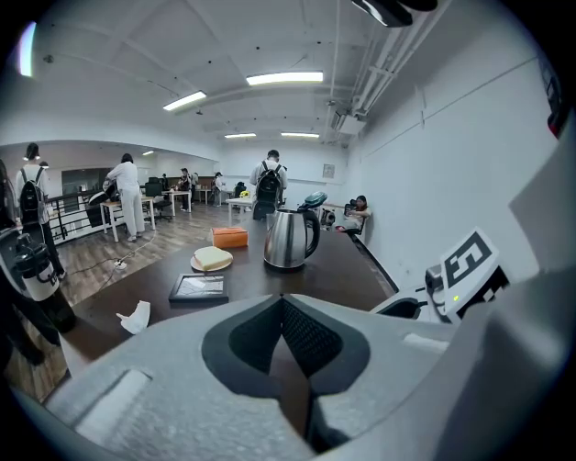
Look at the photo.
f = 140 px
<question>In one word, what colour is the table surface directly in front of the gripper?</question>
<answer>Brown</answer>
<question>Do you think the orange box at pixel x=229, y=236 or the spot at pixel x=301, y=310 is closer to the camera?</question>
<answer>The spot at pixel x=301, y=310</answer>
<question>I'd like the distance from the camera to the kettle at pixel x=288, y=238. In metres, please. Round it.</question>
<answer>About 0.5 meters</answer>
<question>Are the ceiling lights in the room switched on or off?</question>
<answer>The ceiling lights are switched on.</answer>
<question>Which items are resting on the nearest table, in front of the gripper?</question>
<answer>A kettle, an orange box, bread on a plate, a dark-framed rectangular item and a crumpled white tissue.</answer>
